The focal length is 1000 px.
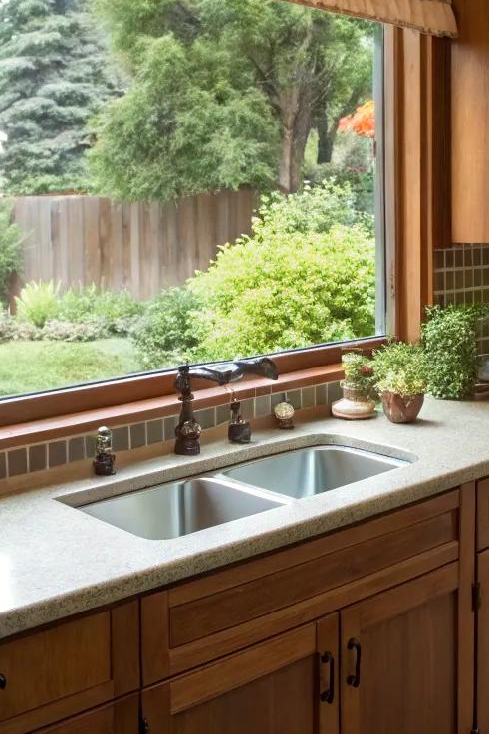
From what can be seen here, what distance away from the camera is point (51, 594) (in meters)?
1.61

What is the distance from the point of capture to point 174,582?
1.77m

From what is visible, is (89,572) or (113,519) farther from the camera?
(113,519)

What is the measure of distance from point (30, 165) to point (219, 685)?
1.20m

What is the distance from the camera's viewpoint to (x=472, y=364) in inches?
115

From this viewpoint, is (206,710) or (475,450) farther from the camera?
(475,450)

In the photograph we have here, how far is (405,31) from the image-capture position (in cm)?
290

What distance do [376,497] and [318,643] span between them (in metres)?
0.31

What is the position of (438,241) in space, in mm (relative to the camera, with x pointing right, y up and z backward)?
(591, 382, -2985)

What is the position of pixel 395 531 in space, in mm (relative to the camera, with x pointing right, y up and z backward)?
(327, -351, -2169)

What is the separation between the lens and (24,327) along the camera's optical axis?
7.62 feet

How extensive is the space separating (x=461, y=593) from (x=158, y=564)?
0.93 meters

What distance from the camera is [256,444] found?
251 centimetres

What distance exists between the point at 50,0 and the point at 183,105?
48 centimetres

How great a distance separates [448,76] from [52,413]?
5.14 feet

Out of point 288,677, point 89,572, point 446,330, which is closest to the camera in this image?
point 89,572

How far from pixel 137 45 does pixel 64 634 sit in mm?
1485

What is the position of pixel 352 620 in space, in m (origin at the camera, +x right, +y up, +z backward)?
(0.22, -0.52, -2.10)

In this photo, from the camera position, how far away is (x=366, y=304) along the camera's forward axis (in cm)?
307

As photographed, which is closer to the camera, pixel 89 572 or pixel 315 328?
pixel 89 572

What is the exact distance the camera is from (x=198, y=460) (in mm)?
2374

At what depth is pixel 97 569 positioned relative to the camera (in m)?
1.71

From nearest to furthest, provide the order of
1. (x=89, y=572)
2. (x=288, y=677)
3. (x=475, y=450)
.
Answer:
(x=89, y=572), (x=288, y=677), (x=475, y=450)
